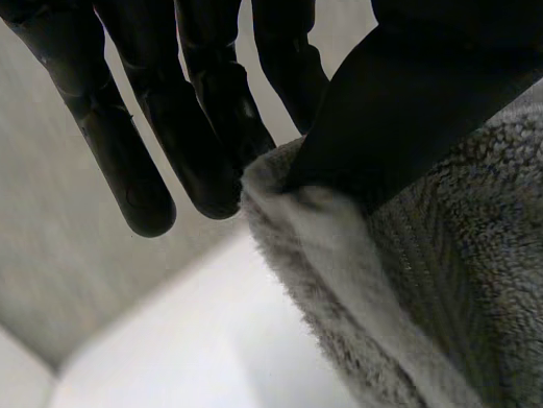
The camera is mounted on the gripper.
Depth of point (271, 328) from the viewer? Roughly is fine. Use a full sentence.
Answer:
Point (271, 328) sits 410 millimetres from the camera.
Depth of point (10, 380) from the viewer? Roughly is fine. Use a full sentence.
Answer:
Point (10, 380) sits 521 millimetres from the camera.
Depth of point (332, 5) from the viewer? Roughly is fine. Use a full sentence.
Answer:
Point (332, 5) sits 602 millimetres from the camera.
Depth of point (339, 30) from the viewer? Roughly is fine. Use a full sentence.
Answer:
Point (339, 30) sits 614 millimetres from the camera.
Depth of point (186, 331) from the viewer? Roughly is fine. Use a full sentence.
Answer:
Point (186, 331) sits 499 millimetres from the camera.
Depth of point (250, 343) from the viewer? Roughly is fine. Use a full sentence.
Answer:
Point (250, 343) sits 407 millimetres from the camera.
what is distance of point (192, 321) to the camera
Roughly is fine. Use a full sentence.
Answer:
The estimated depth of point (192, 321) from the camera is 509 millimetres.
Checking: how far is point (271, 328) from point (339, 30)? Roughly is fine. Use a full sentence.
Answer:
The distance separating point (271, 328) and point (339, 30) is roughly 443 millimetres.
